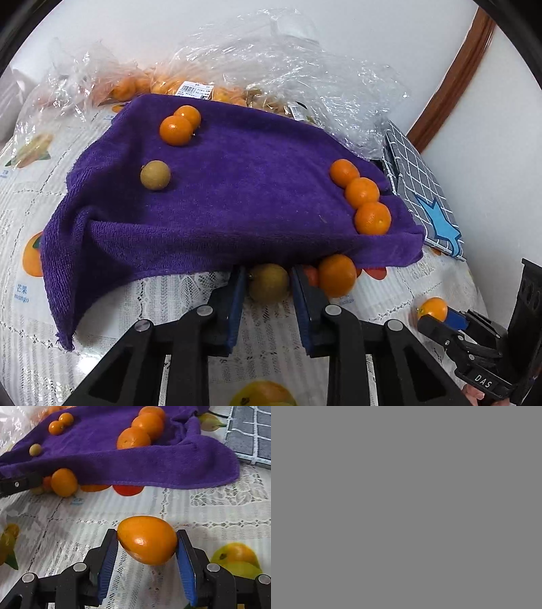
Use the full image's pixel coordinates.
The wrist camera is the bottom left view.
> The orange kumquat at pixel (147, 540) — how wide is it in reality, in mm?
38 millimeters wide.
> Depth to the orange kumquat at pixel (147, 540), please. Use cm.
It's roughly 9.9 centimeters from the lens.
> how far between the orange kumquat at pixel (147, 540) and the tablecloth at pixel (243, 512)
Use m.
approx 0.093 meters
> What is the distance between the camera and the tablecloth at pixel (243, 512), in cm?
It's 13.7 centimeters away.
